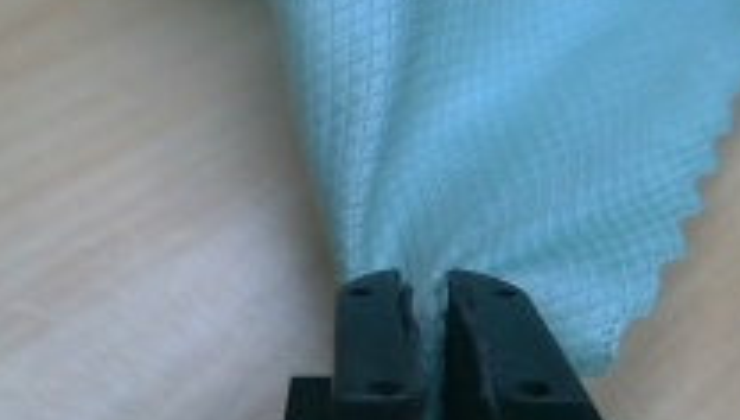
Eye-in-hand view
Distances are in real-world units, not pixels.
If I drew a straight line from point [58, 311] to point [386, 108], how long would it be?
about 68 millimeters
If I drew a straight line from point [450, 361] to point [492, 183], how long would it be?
about 51 millimeters
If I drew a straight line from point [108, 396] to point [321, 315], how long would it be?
about 40 millimeters
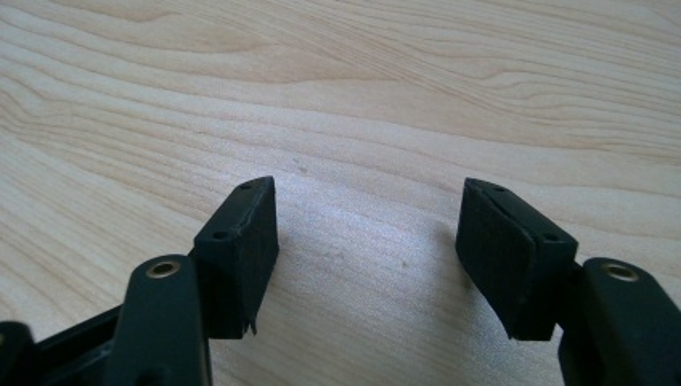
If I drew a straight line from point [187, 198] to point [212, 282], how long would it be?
about 59 millimeters
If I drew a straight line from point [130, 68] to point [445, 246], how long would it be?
about 143 millimeters
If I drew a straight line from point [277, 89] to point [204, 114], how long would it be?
about 30 millimeters
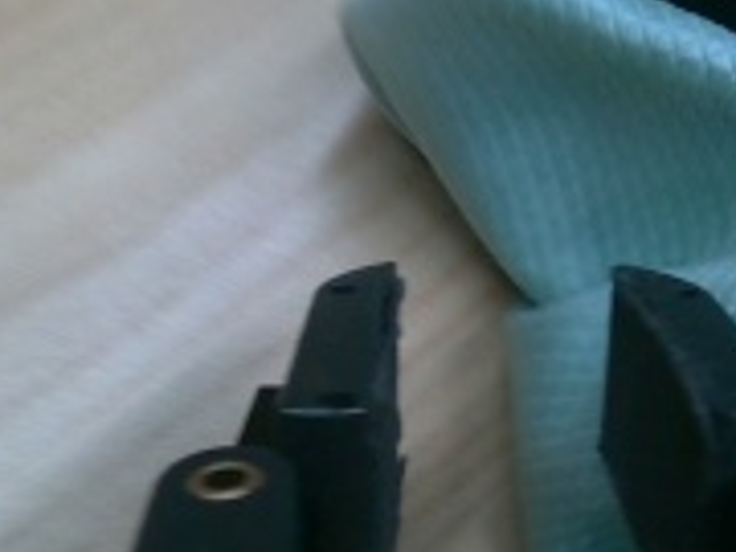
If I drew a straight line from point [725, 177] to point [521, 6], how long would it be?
about 32 millimeters
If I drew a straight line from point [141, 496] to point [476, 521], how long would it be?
about 48 millimeters
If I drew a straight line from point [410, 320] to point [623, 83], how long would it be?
about 54 millimeters
